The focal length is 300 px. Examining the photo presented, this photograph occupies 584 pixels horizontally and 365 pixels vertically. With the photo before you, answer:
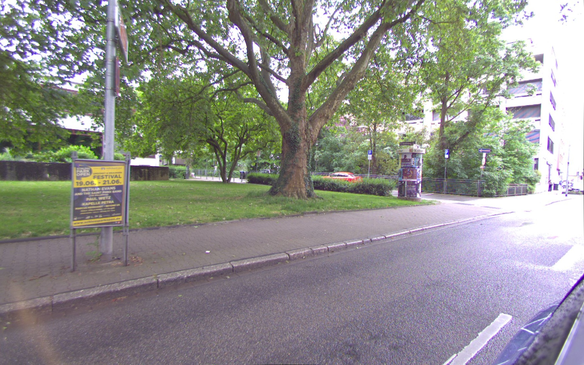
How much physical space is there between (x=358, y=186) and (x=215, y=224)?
15539 millimetres

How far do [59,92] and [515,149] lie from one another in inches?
1315

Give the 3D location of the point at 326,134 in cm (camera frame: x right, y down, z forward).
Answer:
(464, -518, 3624)

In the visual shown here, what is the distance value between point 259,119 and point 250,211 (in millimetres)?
18349

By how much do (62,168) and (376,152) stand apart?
27.9 meters

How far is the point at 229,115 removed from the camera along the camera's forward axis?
26.7 meters

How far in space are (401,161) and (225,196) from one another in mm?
9862

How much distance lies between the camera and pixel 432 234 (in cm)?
824

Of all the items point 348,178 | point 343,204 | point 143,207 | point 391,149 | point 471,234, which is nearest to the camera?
point 471,234

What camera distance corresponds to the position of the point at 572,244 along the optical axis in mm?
7144

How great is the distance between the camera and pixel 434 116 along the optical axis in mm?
42900

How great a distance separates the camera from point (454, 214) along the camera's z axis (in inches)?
476

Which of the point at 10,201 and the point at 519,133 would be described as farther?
the point at 519,133

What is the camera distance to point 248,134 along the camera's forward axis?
1193 inches

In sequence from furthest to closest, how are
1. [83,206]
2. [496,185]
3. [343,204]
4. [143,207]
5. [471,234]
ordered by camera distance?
[496,185], [343,204], [143,207], [471,234], [83,206]

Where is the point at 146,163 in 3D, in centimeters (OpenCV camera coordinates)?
(-1470, -153, 3127)

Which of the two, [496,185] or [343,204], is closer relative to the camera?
[343,204]

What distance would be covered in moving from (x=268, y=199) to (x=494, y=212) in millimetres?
10006

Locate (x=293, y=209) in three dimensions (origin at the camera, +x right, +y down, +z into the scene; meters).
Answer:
(0.17, 0.96, 10.04)

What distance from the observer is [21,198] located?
10355mm

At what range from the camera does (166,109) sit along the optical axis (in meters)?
16.6

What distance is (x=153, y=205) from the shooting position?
959 centimetres
